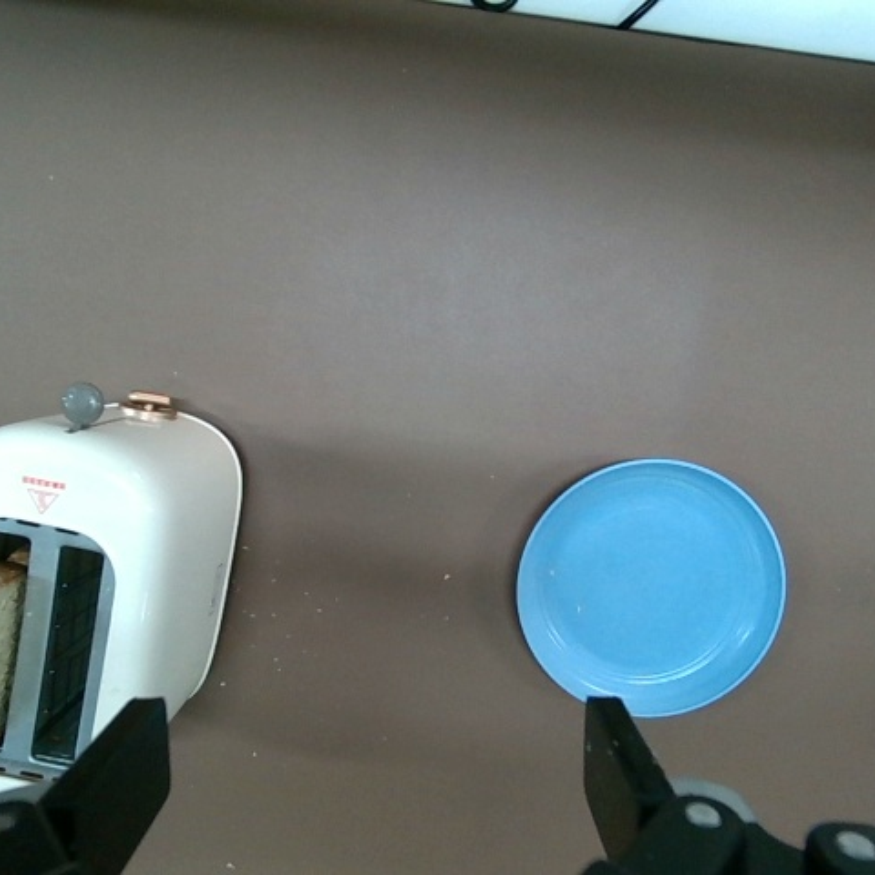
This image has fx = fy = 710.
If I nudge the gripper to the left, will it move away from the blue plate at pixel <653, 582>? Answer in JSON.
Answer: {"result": true}
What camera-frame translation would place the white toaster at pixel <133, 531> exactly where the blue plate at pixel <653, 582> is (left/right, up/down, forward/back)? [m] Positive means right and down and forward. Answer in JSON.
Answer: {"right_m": 0.332, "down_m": 0.058, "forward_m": 0.158}
